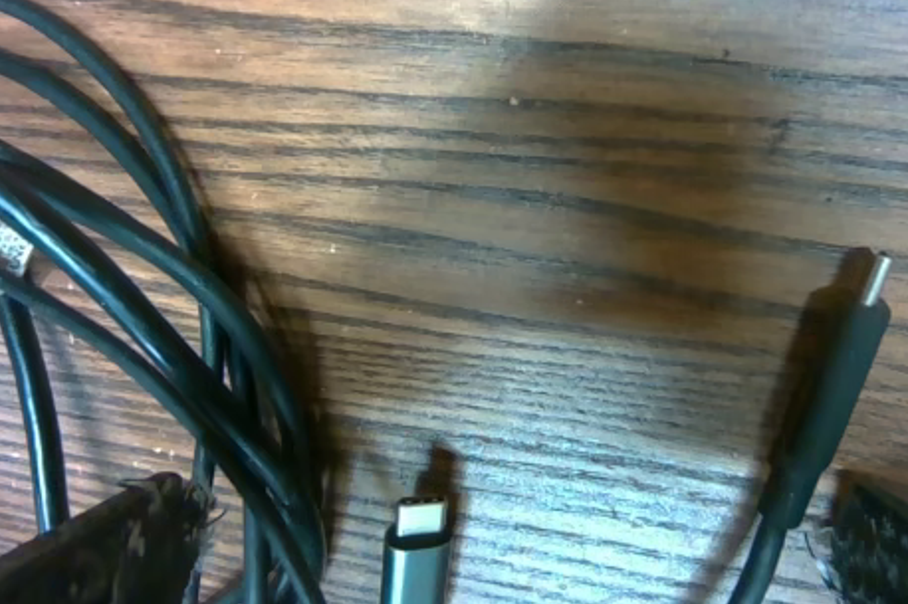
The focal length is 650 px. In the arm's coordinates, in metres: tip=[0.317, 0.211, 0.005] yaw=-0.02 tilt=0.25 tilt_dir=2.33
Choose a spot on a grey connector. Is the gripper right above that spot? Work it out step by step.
Grey connector: at (415, 555)
Going straight down, the gripper lands at: (539, 465)
Gap right in the image ≈ -0.021 m
Gap up in the image ≈ -0.015 m
Image right, in the arm's axes = (cos(yaw), sin(yaw)) = (cos(-0.02), sin(-0.02)) = (1.000, -0.020)
Image up, in the arm's axes = (-sin(yaw), cos(yaw)) = (0.020, 1.000)
Move = gap right · image right + gap up · image up = -0.021 · (1.000, -0.020) + (-0.015) · (0.020, 1.000) = (-0.021, -0.015) m
Target = tip + move = (0.317, 0.211) + (-0.021, -0.015) = (0.296, 0.196) m
Distance to move = √((-0.021)² + (-0.015)²) = 0.026 m
Lined up (within 0.02 m)? 0.026 ≥ 0.02, so no
